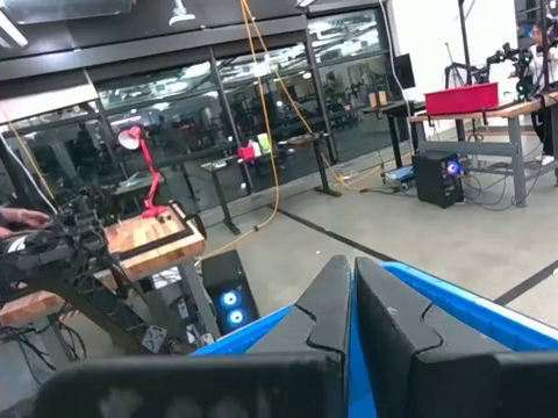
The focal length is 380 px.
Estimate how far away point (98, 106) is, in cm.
457.7
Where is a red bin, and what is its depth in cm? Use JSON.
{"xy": [469, 99], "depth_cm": 338.6}
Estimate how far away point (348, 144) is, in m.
5.683
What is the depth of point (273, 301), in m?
2.756
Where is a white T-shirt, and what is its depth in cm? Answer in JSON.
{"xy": [553, 76], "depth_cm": 350.4}
